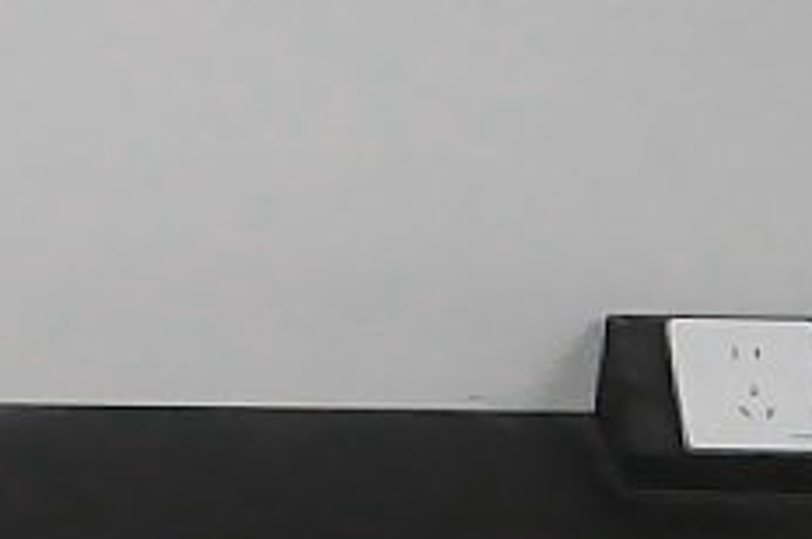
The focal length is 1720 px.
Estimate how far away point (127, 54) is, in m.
0.98
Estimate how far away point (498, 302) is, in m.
1.03
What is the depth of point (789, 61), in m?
0.97
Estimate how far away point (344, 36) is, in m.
0.97
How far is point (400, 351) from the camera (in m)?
1.05
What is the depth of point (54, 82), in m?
0.99
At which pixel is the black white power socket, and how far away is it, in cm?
(691, 404), 98.7 cm
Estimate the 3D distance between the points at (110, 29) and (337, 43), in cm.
12.9
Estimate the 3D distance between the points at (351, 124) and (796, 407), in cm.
30.2
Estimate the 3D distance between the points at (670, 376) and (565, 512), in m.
0.10
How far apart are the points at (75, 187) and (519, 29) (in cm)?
27.0
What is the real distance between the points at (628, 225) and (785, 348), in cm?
11.6
